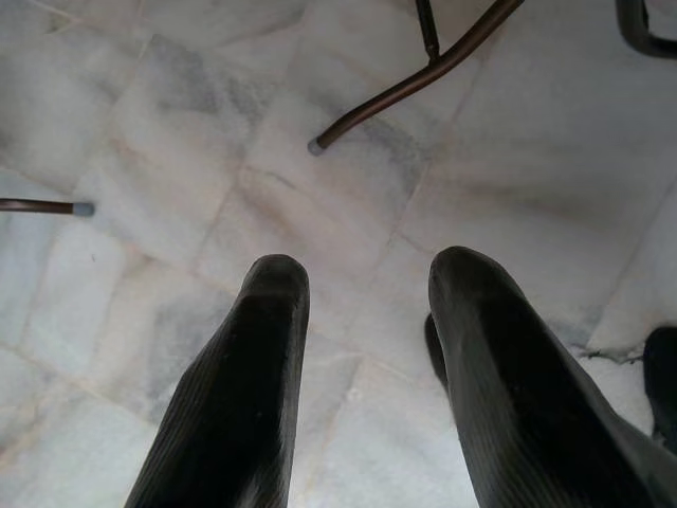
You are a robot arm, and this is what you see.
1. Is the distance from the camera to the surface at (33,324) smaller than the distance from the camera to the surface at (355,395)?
nope
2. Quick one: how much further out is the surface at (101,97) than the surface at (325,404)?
14.6 centimeters
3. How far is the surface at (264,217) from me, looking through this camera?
70.2 centimeters
